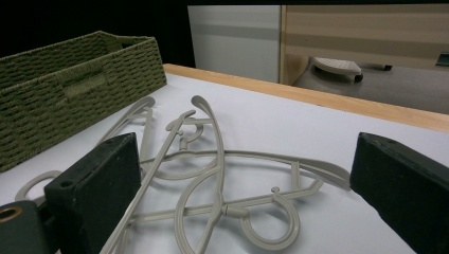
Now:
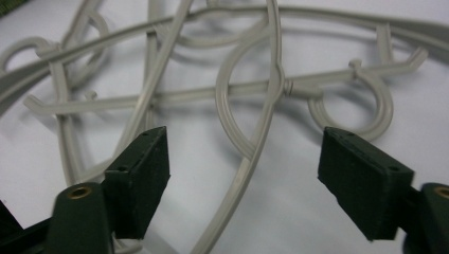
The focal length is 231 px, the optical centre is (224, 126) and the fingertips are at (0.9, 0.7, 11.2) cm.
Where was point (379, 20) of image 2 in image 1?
[292, 159]
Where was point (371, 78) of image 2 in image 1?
[282, 202]
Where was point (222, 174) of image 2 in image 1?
out of view
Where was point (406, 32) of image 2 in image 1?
[309, 166]
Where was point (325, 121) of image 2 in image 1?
[251, 234]
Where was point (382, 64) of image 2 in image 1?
[293, 190]
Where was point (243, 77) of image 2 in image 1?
[200, 200]
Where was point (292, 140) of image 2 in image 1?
[231, 249]
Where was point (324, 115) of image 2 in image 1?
[250, 230]
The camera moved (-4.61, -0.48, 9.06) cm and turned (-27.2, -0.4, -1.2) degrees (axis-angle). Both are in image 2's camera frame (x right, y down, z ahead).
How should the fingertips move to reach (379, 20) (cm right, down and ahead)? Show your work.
Match in image 1: (292, 159)
Lens distortion: small
Without the rotation = (292, 159) rotated by (27.2, 0.4, 1.2) degrees = (297, 48)
Parallax in x = 297 - 379 = -82 px
Pixels from centre = 297 - 224 = 73 px
Depth = (focal length * move right - pixels from centre * move ahead) / parallax = (231 * (-4.61) - 73 * 9.06) / (-82) = (-1064.91 - 661.38) / (-82) = -1726.29 / (-82) = 21.1 cm
Right of the camera ~ 14.4 cm
Down from the camera ~ -9.8 cm
From the fingertips = (right, down, depth) - fingertips = (14.4, -9.8, 21.1) - (0.9, 0.7, 11.2) = (13.5, -10.5, 9.9) cm
Between the fingers? no
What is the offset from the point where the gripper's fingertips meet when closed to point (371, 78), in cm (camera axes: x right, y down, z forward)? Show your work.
Match in image 1: (282, 202)
Lens distortion: small
Without the rotation = (282, 202) rotated by (27.2, 0.4, 1.2) degrees = (281, 91)
Parallax in x = 281 - 371 = -90 px
Pixels from centre = 281 - 224 = 57 px
Depth = (focal length * move right - pixels from centre * move ahead) / parallax = (231 * (-4.61) - 57 * 9.06) / (-90) = (-1064.91 - 516.42) / (-90) = -1581.33 / (-90) = 17.6 cm
Right of the camera = (x - centre x) * depth / focal length = (371 - 224) * 17.6 / 231 = 11.2 cm
Down from the camera = (y - centre y) * depth / focal length = (78 - 126) * 17.6 / 231 = -3.7 cm
From the fingertips = (right, down, depth) - fingertips = (11.2, -3.7, 17.6) - (0.9, 0.7, 11.2) = (10.3, -4.4, 6.4) cm
Between the fingers? no
